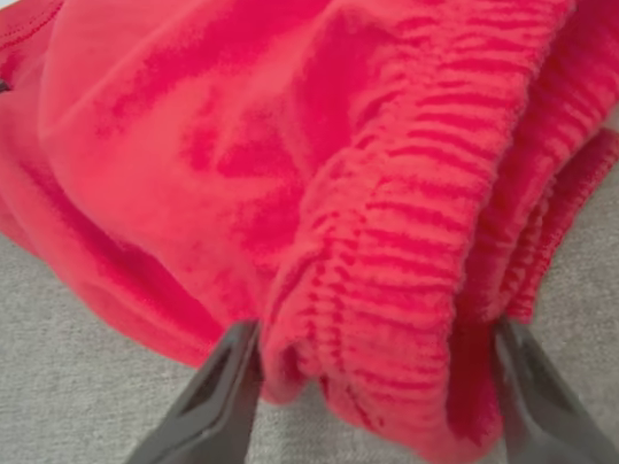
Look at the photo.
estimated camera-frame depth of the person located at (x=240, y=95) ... no person in this image
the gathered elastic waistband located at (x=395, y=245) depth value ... 3.1 inches
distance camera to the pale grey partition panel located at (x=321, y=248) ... can't see any pale grey partition panel
